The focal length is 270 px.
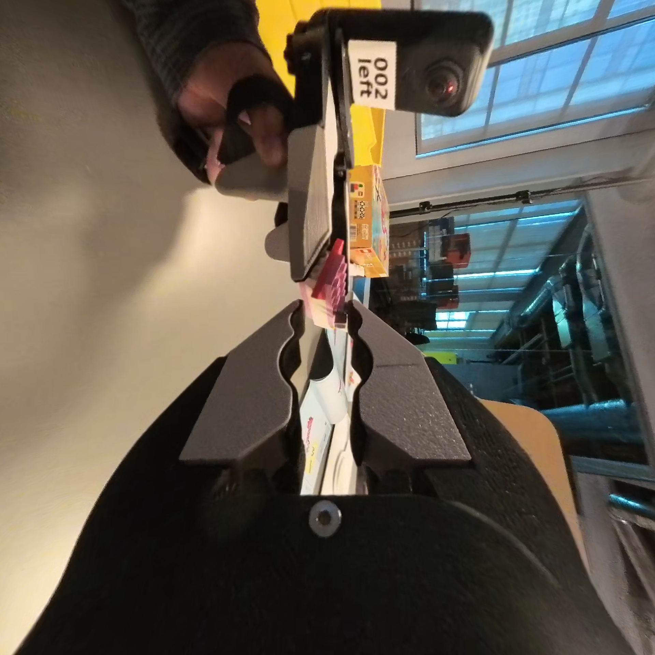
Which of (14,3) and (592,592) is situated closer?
(592,592)

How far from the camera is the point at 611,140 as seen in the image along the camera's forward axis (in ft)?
9.144

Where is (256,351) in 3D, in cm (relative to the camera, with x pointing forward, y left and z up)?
(9.8, 2.6, -0.9)

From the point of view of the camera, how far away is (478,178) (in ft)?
10.256

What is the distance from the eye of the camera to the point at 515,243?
4535 mm

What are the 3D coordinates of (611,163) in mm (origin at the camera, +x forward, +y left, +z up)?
(2710, -2804, 1620)

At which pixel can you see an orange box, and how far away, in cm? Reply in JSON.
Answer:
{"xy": [370, 219], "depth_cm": 50.2}

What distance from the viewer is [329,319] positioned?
139mm

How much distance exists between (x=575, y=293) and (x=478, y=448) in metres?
4.958

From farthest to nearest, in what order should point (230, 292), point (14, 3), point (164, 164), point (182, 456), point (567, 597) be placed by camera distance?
point (230, 292) > point (164, 164) > point (14, 3) > point (182, 456) > point (567, 597)

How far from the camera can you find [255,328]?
26.9 centimetres

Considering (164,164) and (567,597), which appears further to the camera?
(164,164)

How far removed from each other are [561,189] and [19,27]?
112.0cm

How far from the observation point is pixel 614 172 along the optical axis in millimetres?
2774

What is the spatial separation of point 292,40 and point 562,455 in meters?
0.639

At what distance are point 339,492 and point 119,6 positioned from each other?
58.8 centimetres

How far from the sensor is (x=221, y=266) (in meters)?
0.225

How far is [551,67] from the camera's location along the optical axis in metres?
2.419
